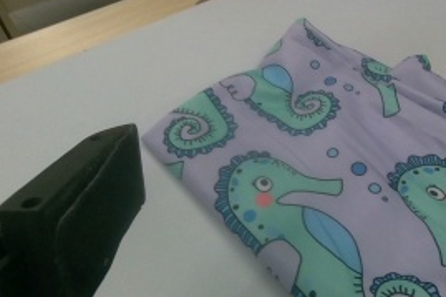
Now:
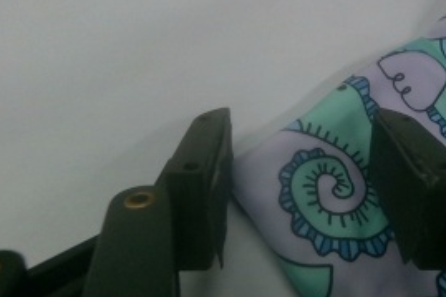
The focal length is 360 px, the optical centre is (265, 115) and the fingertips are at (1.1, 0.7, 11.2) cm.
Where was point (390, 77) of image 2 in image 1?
[225, 87]
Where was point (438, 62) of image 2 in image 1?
[251, 78]
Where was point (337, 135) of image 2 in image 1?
[193, 110]
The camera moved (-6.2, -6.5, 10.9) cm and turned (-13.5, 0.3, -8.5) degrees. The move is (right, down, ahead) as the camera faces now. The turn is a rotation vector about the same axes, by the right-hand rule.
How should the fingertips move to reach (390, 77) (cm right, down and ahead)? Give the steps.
In image 1: (225, 87)
Lens distortion: small
With the camera's turn undone = (225, 87) rotated by (13.5, -0.3, 8.5) degrees = (232, -8)
Parallax in x = 232 − 390 = -158 px
Pixels from centre = 232 − 265 = -33 px
Depth = (focal length × move right − pixels from centre × move ahead) / parallax = (360 × (-6.2) − (-33) × 10.9) / (-158) = (-2232 − (-359.7)) / (-158) = -1872.3 / (-158) = 11.8 cm
Right of the camera = (x − centre x) × depth / focal length = (390 − 265) × 11.8 / 360 = 4.1 cm
Down from the camera = (y − centre y) × depth / focal length = (77 − 115) × 11.8 / 360 = -1.2 cm
Offset = (right, down, depth) − fingertips = (4.1, -1.2, 11.8) − (1.1, 0.7, 11.2) = (3.0, -1.9, 0.6) cm
Would closing now pinch that exact spot? maybe
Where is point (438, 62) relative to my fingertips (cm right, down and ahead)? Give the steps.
In image 1: (251, 78)
Lens distortion: small
With the camera's turn undone = (251, 78) rotated by (13.5, -0.3, 8.5) degrees = (261, -13)
Parallax in x = 261 − 438 = -177 px
Pixels from centre = 261 − 265 = -4 px
Depth = (focal length × move right − pixels from centre × move ahead) / parallax = (360 × (-6.2) − (-4) × 10.9) / (-177) = (-2232 − (-43.6)) / (-177) = -2188.4 / (-177) = 12.4 cm
Right of the camera = (x − centre x) × depth / focal length = (438 − 265) × 12.4 / 360 = 6.0 cm
Down from the camera = (y − centre y) × depth / focal length = (62 − 115) × 12.4 / 360 = -1.8 cm
Offset = (right, down, depth) − fingertips = (6.0, -1.8, 12.4) − (1.1, 0.7, 11.2) = (4.9, -2.5, 1.2) cm
Would closing now pinch that exact spot? no
